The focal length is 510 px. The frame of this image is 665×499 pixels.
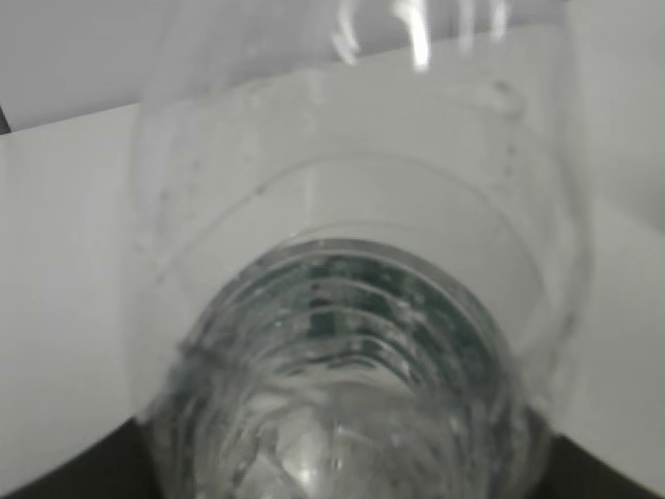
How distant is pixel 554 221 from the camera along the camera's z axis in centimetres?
25.0

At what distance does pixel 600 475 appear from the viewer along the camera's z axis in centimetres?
7.2

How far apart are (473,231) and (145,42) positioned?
0.262m

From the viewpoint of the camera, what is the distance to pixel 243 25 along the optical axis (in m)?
0.385

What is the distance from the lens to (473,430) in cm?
9.4

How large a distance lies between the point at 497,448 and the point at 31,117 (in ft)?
1.191

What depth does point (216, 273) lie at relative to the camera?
0.225 meters

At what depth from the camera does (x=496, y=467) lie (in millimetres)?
83

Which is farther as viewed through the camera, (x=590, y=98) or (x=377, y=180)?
(x=590, y=98)

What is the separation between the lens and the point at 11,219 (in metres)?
0.257

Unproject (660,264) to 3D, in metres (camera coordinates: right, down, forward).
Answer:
(0.139, 0.014, 0.220)

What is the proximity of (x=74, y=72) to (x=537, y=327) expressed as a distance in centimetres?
32.4

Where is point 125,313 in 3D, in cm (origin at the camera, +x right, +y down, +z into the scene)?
(-8.3, 3.2, 20.5)

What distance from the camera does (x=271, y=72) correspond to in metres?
0.413

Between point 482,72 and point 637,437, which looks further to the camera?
point 482,72

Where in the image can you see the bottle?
[353,343]

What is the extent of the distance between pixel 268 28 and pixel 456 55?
161 millimetres

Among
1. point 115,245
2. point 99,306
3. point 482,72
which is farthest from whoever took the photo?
point 482,72
